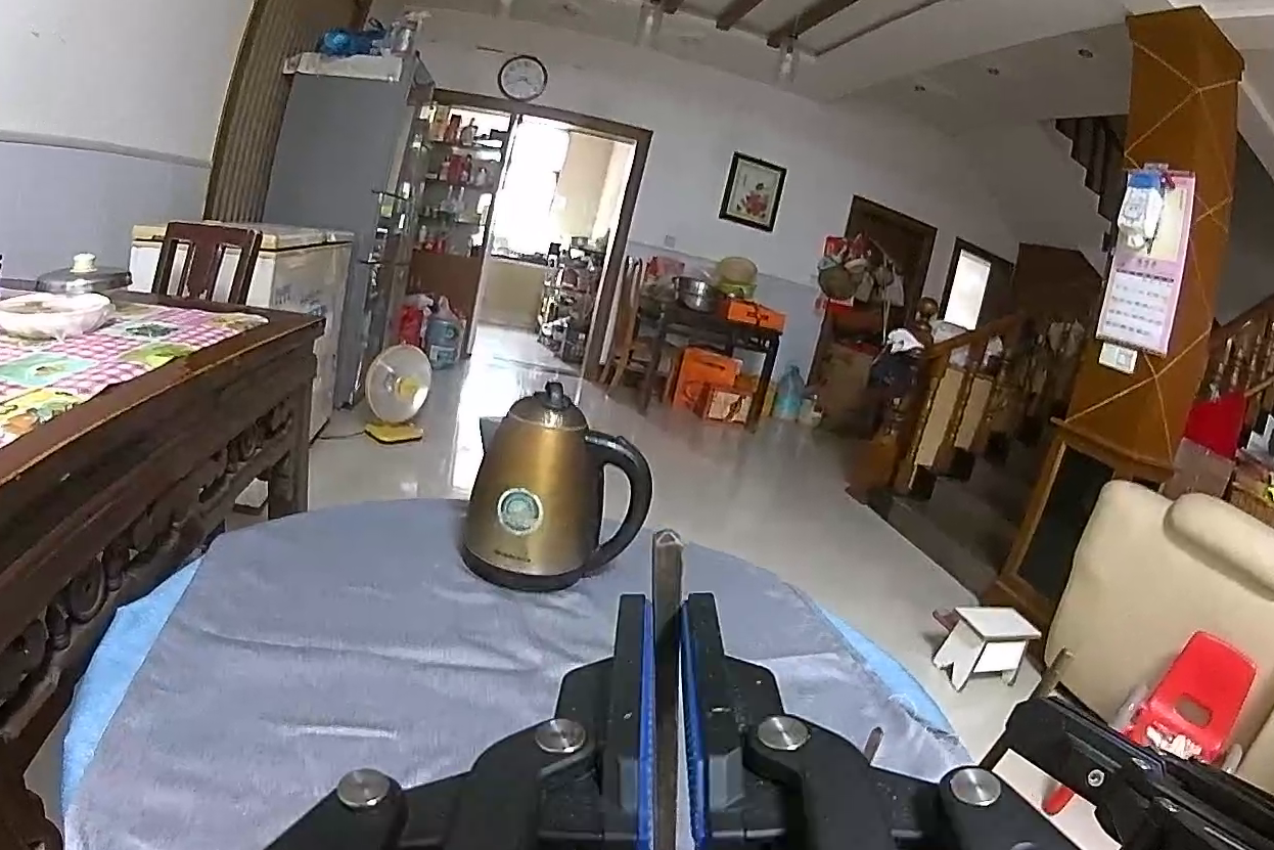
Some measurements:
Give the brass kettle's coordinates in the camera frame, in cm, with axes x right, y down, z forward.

(-12.2, 5.7, 68.9)

